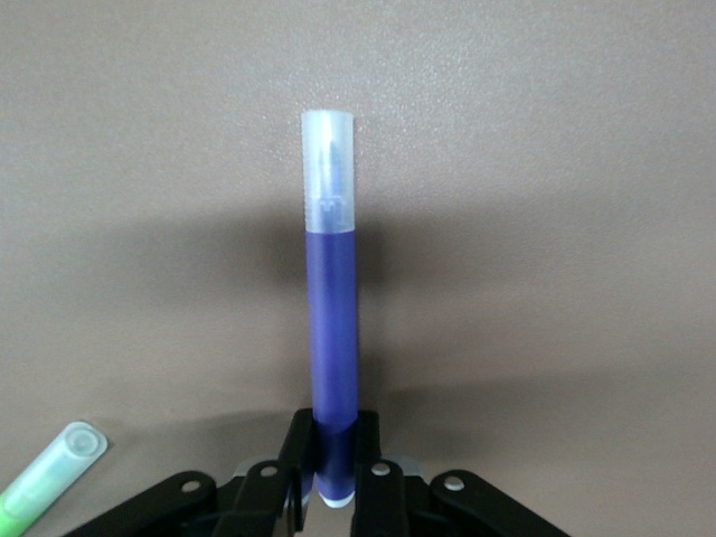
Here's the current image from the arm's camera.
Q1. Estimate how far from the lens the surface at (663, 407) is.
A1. 15.3 cm

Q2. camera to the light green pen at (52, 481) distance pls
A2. 15.1 cm

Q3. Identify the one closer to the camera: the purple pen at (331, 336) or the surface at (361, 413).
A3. the purple pen at (331, 336)

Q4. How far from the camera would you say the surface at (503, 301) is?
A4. 14.5 cm

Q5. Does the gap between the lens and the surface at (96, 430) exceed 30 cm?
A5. nope

